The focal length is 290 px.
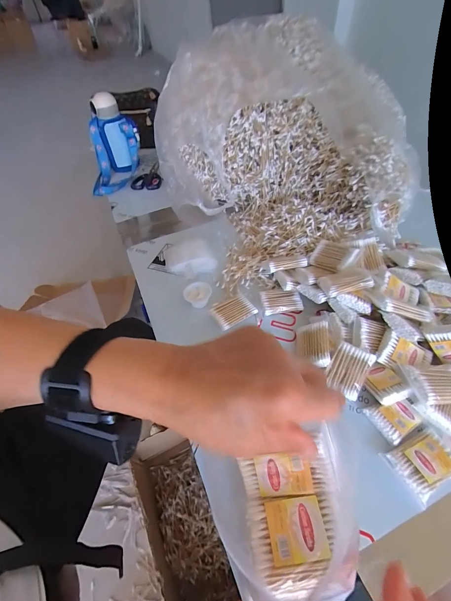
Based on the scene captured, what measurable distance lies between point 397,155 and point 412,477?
1.700 feet

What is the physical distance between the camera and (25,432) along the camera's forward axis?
34.8 cm

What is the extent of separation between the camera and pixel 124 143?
2.913 ft

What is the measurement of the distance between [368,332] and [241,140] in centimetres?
50.5

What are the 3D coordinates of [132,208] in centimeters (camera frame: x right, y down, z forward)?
(-25.9, -25.7, 80.6)

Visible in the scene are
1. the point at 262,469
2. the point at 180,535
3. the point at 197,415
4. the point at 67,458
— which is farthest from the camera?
the point at 180,535

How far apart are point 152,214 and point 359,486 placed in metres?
0.737

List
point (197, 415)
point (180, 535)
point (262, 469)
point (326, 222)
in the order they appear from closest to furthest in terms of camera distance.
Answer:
point (197, 415), point (262, 469), point (326, 222), point (180, 535)

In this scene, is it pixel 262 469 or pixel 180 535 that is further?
pixel 180 535

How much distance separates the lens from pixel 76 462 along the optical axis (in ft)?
1.198

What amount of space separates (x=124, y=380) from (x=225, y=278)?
0.436m

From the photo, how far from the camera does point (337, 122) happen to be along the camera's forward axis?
2.257ft

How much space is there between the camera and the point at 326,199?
66.4 cm

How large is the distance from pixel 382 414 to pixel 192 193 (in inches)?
22.52

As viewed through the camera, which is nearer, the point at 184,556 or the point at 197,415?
the point at 197,415

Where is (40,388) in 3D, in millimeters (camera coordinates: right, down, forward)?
(-122, 58, 189)

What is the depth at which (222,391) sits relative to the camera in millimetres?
172

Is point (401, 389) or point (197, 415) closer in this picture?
point (197, 415)

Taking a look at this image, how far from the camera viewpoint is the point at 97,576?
664mm

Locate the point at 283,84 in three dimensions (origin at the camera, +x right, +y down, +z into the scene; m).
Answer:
(0.128, -0.476, 0.634)

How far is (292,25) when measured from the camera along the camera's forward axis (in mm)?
584

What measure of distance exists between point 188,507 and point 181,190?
29.98 inches

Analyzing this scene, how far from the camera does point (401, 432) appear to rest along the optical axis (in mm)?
386
